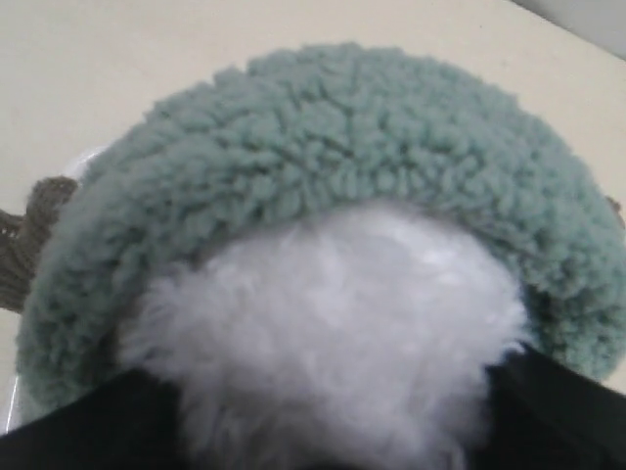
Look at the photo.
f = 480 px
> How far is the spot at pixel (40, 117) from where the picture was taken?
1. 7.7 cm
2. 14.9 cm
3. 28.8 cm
3
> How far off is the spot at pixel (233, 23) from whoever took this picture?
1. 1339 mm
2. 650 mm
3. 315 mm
3
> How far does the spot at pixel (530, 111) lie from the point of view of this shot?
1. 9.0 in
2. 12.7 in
2
